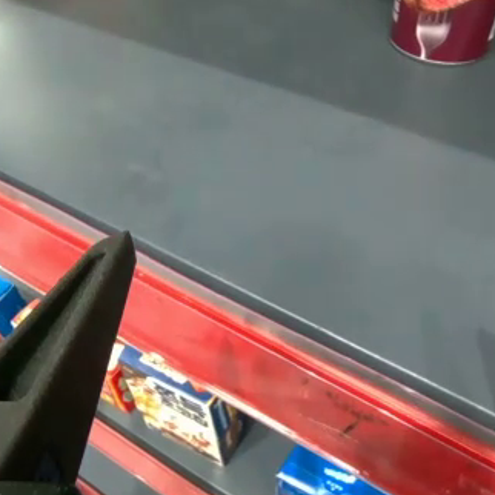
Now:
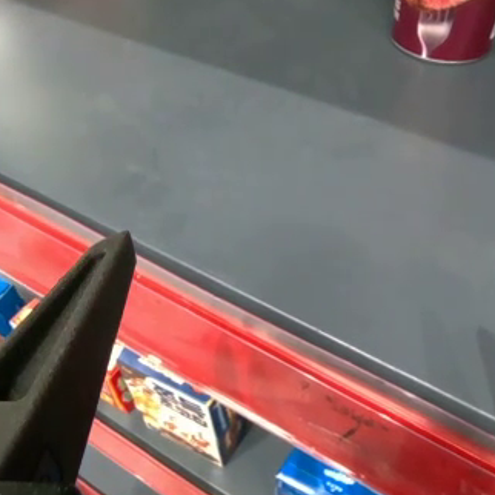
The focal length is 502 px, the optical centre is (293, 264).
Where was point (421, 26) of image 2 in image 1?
[420, 28]
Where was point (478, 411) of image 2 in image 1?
[477, 406]
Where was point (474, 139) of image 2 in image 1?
[472, 139]
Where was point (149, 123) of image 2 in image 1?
[151, 124]
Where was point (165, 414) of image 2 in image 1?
[166, 414]
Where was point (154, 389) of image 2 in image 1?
[155, 389]
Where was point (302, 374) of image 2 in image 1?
[303, 371]
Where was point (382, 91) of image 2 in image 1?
[381, 92]
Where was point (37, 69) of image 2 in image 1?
[40, 71]
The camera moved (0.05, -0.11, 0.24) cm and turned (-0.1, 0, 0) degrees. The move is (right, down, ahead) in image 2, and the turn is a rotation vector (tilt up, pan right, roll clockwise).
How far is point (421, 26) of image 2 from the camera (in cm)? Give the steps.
In image 1: (420, 28)
Lens distortion: small
With the camera's turn undone = (420, 28) rotated by (0.1, 0, 0) degrees = (420, 27)
Shift in x = 420 - 421 = -1 px, too small to triangulate
Depth ~ 30.8 cm
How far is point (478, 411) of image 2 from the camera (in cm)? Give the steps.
In image 1: (477, 406)
Lens distortion: small
With the camera's turn undone = (477, 406) rotated by (0.1, 0, 0) degrees = (477, 405)
Shift in y = 405 - 411 = -6 px, too small to triangulate
Depth ~ 15.9 cm
